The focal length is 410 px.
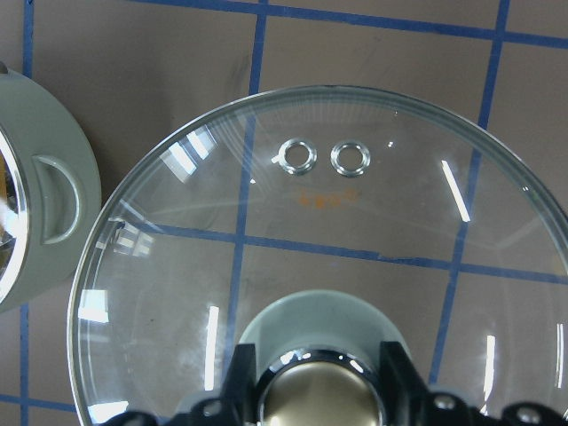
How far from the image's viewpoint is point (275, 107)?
0.202m

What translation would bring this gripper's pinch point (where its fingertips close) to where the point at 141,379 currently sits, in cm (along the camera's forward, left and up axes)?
(5.9, 9.0, -3.0)

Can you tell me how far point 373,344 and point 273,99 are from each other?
0.392 ft

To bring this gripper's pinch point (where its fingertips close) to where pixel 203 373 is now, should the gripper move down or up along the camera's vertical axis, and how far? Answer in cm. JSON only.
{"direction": "down", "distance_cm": 4.0}

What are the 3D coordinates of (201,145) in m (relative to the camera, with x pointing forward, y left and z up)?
(0.209, 0.045, 0.033)

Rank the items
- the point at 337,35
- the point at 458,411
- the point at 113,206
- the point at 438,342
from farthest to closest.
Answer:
1. the point at 438,342
2. the point at 337,35
3. the point at 113,206
4. the point at 458,411

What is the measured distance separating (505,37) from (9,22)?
0.504 m

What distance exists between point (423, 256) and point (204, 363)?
28.0 cm

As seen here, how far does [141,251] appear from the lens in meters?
0.215

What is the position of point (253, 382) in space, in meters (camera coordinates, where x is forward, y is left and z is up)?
(0.138, 0.012, -0.058)

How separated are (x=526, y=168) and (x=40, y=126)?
366mm

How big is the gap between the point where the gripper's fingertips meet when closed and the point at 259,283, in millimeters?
255

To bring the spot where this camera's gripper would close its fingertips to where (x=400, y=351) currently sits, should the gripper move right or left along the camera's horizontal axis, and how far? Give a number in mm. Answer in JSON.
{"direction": "right", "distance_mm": 28}

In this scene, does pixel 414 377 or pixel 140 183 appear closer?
pixel 414 377

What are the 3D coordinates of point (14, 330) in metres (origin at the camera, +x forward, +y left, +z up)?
(0.482, 0.325, -0.142)

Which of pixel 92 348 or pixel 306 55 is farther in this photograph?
pixel 306 55

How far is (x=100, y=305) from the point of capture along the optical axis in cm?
20.6

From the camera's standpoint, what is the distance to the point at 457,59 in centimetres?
40.7

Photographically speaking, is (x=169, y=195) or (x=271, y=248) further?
(x=271, y=248)

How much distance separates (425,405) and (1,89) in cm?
39.3

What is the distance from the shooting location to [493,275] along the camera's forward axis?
0.396 meters

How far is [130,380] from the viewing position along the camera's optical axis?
215mm

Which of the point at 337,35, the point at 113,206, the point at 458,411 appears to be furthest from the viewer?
the point at 337,35

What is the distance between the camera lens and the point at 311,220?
0.418 metres

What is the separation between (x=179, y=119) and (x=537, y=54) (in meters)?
0.365

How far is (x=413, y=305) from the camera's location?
0.458 metres

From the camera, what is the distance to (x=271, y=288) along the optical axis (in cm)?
41.4
